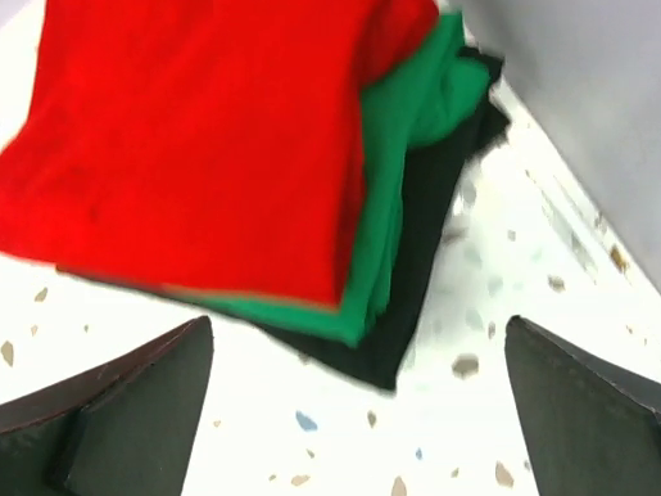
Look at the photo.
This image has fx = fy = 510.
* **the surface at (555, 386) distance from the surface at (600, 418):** 2.1 cm.
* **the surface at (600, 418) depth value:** 8.7 cm.
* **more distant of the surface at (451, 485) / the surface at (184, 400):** The surface at (451, 485).
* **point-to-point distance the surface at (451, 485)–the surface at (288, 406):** 12.9 cm.
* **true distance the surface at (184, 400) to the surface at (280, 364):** 25.0 cm.
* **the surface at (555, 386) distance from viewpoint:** 10.8 cm.
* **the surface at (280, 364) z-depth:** 37.2 cm.
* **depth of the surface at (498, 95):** 34.0 cm.
